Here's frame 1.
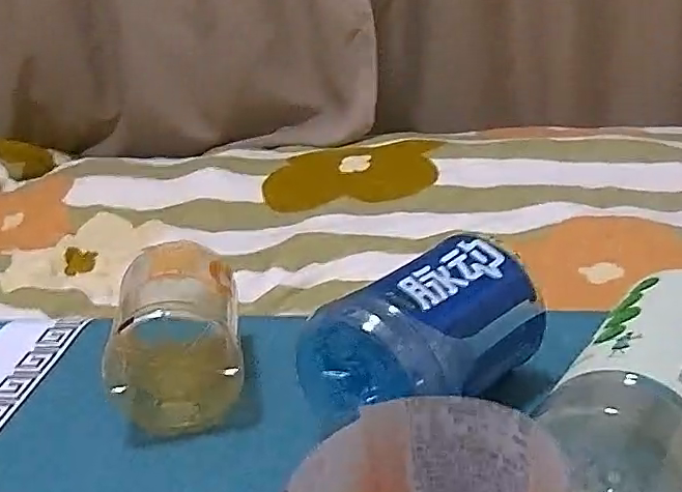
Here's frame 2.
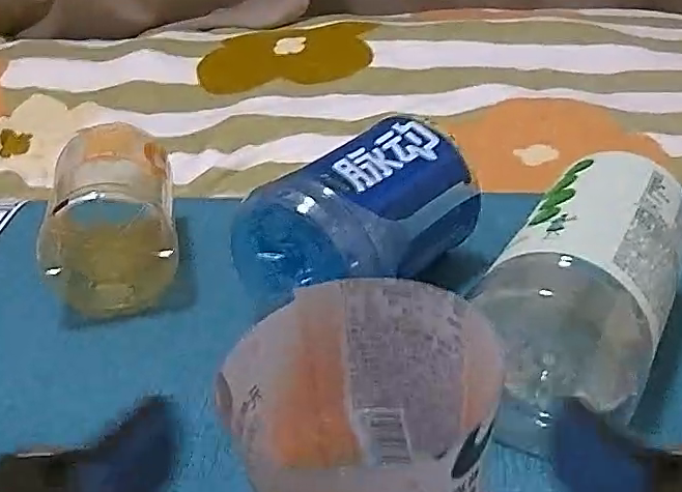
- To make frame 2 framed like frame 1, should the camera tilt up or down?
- Up
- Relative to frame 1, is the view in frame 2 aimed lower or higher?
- Lower
